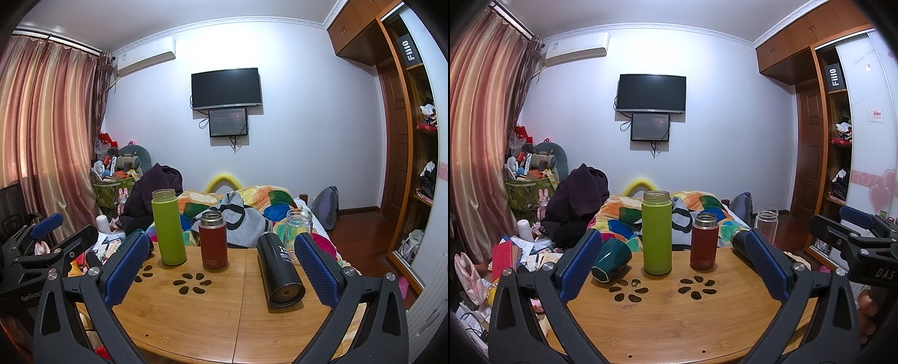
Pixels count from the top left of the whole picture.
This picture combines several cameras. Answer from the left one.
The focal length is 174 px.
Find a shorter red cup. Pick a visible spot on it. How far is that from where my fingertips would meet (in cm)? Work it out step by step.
Where the fingertips would meet: at (221, 233), depth ≈ 12.9 cm
Shorter red cup: at (212, 239), depth ≈ 35.2 cm
Forward = object depth - fingertip depth = 35.2 - 12.9 = 22.3 cm
Right of the fingertips ≈ -1.6 cm
Down from the fingertips ≈ 7.7 cm
Total distance = √(forward² + right² + down²) = √(22.3² + (-1.6)² + 7.7²) = 23.6 cm
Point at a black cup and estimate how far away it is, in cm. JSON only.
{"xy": [280, 270], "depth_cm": 26.1}
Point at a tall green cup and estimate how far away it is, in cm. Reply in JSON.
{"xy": [167, 228], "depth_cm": 37.0}
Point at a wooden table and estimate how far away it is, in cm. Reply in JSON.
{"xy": [196, 316], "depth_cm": 22.8}
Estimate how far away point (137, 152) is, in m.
1.91
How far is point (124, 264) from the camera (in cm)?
7.7
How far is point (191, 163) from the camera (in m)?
1.98
